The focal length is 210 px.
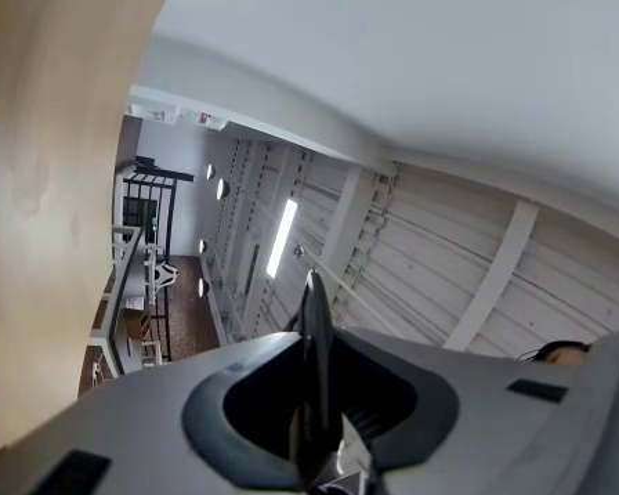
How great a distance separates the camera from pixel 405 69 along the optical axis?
0.550 metres

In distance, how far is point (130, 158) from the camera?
2935 mm

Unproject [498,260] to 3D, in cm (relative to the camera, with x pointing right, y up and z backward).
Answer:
(129.3, -12.2, -114.6)

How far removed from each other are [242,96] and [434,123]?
43.74 inches

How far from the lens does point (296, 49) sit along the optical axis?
0.613 metres

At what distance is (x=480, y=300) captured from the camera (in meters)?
1.229

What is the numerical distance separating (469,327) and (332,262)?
158.8cm

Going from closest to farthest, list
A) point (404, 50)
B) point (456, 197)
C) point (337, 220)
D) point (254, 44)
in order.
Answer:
1. point (404, 50)
2. point (254, 44)
3. point (456, 197)
4. point (337, 220)

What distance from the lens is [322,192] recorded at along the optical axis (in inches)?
123.66

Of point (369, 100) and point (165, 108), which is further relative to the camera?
point (165, 108)

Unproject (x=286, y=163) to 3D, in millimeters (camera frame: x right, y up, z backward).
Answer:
(-429, 1569, -3682)

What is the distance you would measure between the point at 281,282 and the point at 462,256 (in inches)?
120.56

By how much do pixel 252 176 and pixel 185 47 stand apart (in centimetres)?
422.4

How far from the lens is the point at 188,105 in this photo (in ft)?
3.598

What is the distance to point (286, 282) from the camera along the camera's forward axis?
379.8 centimetres

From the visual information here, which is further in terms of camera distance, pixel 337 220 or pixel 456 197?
pixel 337 220

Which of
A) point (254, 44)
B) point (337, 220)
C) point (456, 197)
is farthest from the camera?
point (337, 220)

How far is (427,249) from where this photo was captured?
189.1 centimetres

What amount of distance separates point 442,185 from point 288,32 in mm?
1837

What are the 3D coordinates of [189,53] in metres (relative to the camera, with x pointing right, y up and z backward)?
(-0.637, 1.003, -0.725)

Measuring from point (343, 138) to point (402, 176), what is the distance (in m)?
0.947

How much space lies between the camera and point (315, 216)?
3.255 metres

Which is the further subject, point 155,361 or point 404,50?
point 155,361
